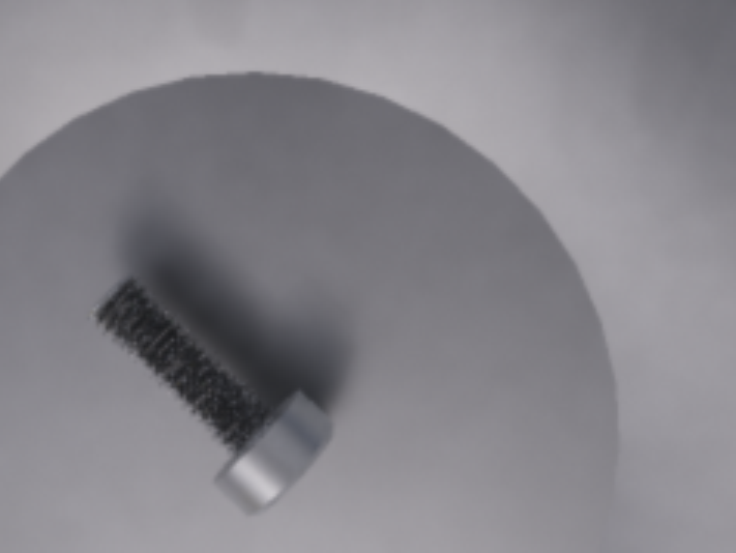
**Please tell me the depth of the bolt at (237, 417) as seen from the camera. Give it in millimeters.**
227 mm

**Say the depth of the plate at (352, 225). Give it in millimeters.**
235 mm

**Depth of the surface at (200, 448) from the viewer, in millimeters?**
245 mm

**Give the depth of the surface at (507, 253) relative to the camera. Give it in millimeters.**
233 mm

